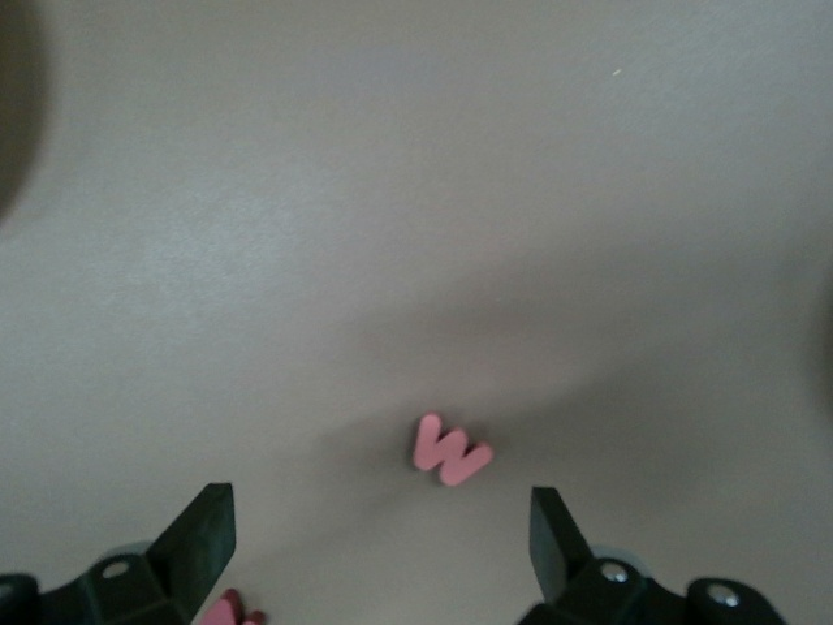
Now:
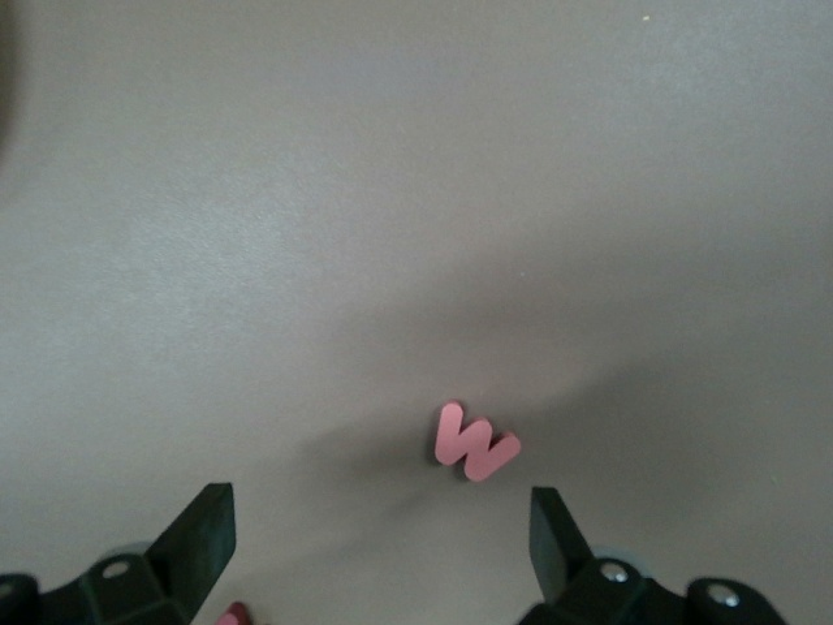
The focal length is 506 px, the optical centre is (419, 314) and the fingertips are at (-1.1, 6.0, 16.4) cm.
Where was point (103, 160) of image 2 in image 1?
[121, 185]
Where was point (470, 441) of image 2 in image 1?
[447, 449]
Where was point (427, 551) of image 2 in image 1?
[406, 547]
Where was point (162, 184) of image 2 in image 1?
[173, 207]
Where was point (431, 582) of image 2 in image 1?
[409, 576]
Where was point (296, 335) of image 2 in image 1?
[293, 347]
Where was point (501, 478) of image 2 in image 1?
[474, 483]
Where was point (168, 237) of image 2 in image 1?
[178, 257]
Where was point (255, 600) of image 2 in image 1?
[247, 588]
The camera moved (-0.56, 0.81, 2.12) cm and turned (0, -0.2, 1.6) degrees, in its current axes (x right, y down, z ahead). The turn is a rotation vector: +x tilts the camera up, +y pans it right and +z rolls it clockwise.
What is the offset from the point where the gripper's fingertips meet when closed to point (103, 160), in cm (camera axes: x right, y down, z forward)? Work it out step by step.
In image 1: (121, 185)
Lens distortion: small
With the camera's turn undone = (121, 185) rotated by (0, 0.2, -1.6) degrees = (120, 194)
Shift in y = 194 - 160 = 34 px
Pixels from centre = 194 - 314 = -120 px
Depth = (focal length · move down - pixels from centre · move ahead) / shift = (506 · 0.81 - (-120) · 2.12) / 34 = (409.86 - (-254.4)) / 34 = 664.26 / 34 = 19.5 cm
Right of the camera ≈ -12.4 cm
Down from the camera ≈ -6.0 cm
Offset = (right, down, depth) - fingertips = (-12.4, -6.0, 19.5) - (-1.1, 6.0, 16.4) = (-11.3, -12.0, 3.1) cm
Would the fingertips close on that exact spot? no
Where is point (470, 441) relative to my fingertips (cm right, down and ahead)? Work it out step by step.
In image 1: (447, 449)
Lens distortion: small
With the camera's turn undone = (447, 449) rotated by (0, 0.2, -1.6) degrees = (453, 448)
Shift in x = 453 - 470 = -17 px
Pixels from centre = 453 - 419 = 34 px
Depth = (focal length · move right - pixels from centre · move ahead) / shift = (506 · (-0.56) - 34 · 2.12) / (-17) = (-283.36 - 72.08) / (-17) = -355.44 / (-17) = 20.9 cm
Right of the camera = (x - centre x) · depth / focal length = (470 - 419) · 20.9 / 506 = 2.1 cm
Down from the camera = (y - centre y) · depth / focal length = (441 - 314) · 20.9 / 506 = 5.2 cm
Offset = (right, down, depth) - fingertips = (2.1, 5.2, 20.9) - (-1.1, 6.0, 16.4) = (3.2, -0.8, 4.5) cm
Would the fingertips close on that exact spot? no
